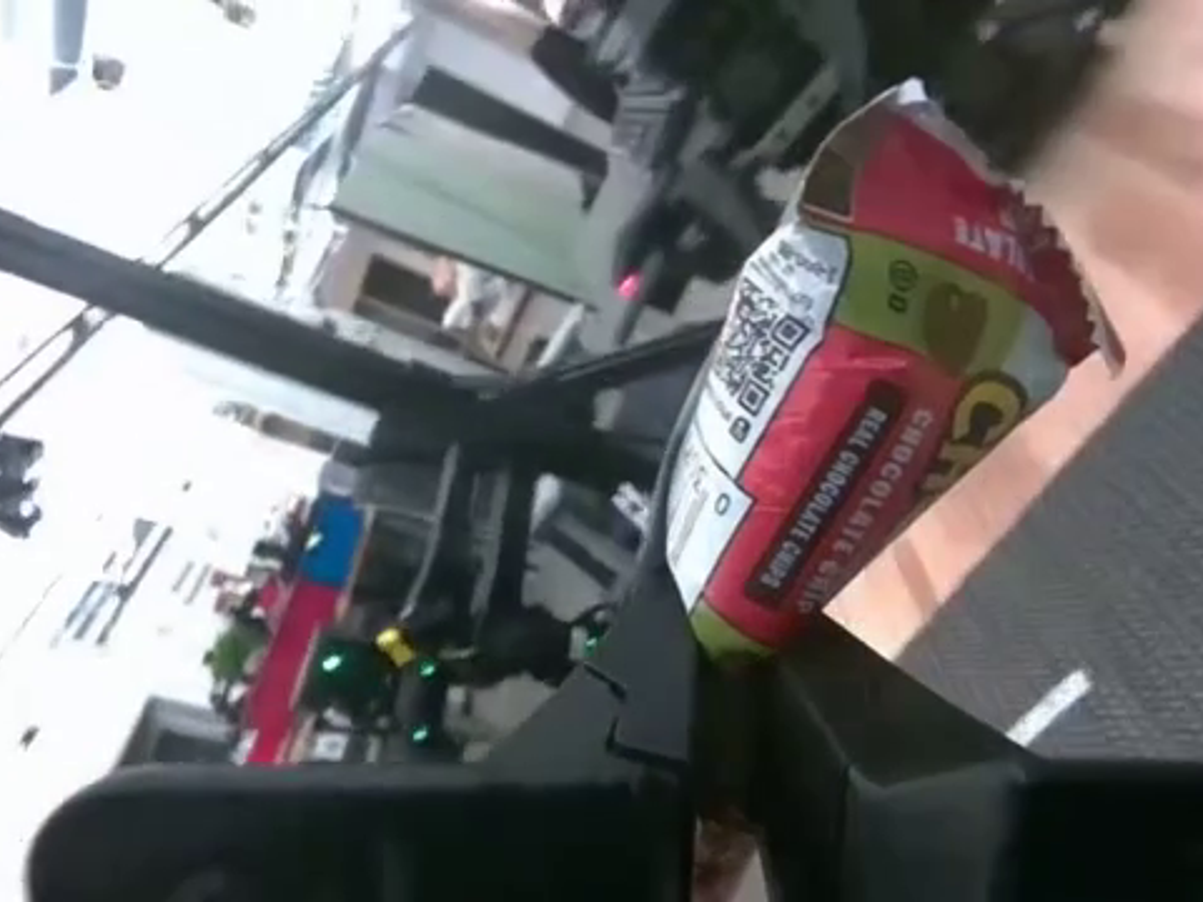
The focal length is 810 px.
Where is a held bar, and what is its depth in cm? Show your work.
Position in the image: (850, 412)
Endpoints: (670, 516), (1016, 193)
Size in pixels = sqrt((1016 - 670)**2 + (516 - 193)**2) = 473 px
Real size ~ 4.7 cm
Depth = focal length * real size / size in pixels = 810 * 4.7 / 473 = 8.0 cm
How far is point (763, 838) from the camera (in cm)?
8.0
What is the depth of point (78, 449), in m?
3.869
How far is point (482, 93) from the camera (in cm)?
438.5
